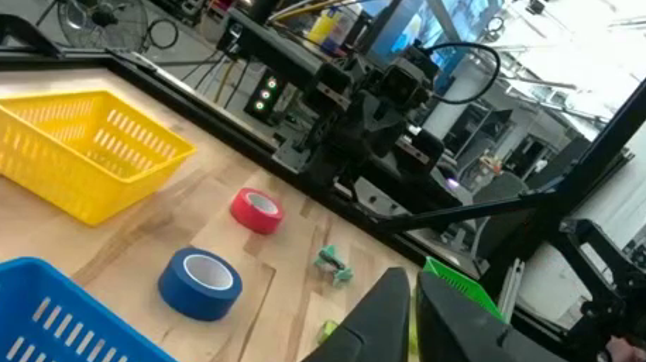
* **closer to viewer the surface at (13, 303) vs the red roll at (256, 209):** The surface at (13, 303).
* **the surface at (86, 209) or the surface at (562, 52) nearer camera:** The surface at (86, 209).
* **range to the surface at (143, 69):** 87.3 centimetres.
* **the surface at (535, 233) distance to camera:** 78.0 centimetres.
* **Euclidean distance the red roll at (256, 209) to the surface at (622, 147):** 56.6 centimetres.
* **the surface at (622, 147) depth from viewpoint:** 67.2 centimetres.
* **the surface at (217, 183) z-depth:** 69.1 centimetres.
